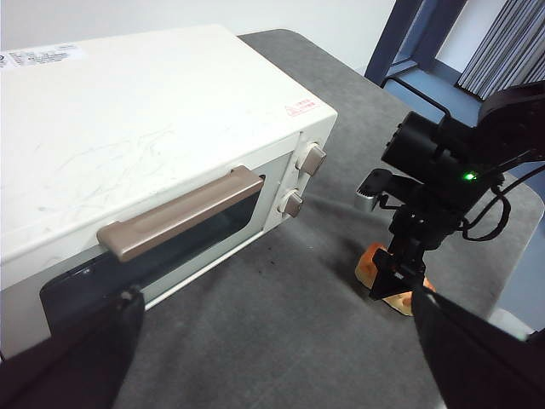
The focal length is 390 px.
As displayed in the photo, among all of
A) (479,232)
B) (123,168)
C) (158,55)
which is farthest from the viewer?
(479,232)

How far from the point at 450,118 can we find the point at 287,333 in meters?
0.292

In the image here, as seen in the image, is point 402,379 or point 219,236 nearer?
point 219,236

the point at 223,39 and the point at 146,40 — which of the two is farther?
the point at 223,39

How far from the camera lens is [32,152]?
266 mm

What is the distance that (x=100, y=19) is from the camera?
0.673 metres

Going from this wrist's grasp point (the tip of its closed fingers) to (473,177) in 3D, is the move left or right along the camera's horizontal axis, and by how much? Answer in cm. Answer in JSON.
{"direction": "right", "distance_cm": 18.7}

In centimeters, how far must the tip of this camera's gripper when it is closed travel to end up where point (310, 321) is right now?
36.6

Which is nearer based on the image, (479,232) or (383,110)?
(479,232)

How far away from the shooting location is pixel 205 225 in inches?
14.69

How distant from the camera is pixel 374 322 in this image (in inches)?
19.47

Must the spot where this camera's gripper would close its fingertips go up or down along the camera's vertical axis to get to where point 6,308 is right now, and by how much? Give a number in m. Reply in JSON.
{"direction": "down", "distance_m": 0.035}

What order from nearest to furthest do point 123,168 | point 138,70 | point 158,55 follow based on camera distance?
point 123,168, point 138,70, point 158,55

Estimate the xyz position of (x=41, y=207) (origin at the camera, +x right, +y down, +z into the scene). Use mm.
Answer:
(-146, 2, 239)

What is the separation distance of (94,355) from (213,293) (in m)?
0.369

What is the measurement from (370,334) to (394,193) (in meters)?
0.178

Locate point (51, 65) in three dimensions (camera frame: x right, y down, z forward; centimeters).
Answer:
(-19.9, -12.2, 33.9)

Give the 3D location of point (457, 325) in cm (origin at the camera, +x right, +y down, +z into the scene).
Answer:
(4.3, 2.9, 9.5)

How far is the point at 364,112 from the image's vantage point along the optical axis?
873 millimetres

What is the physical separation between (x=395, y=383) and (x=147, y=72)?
1.405ft

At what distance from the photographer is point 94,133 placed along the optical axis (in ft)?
0.970

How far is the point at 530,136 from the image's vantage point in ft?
1.077

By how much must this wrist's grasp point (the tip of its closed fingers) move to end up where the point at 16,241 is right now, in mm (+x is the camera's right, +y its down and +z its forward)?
(-150, -9, 97)

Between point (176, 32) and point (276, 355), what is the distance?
38.2 cm

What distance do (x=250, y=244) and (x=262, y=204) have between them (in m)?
0.100

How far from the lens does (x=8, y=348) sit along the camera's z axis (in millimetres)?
272

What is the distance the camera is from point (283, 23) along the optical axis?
1.071 meters
